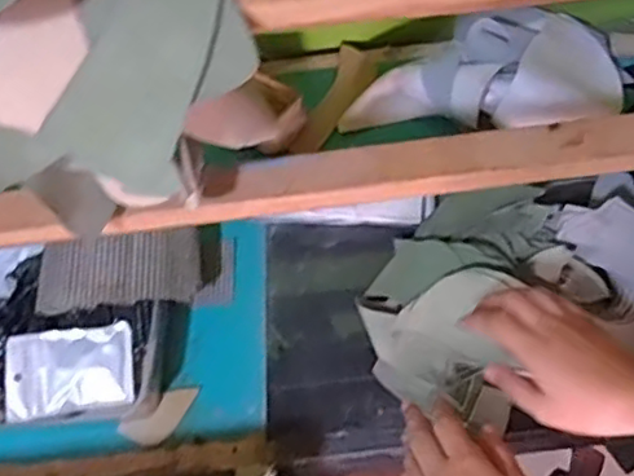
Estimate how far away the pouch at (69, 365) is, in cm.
61.5
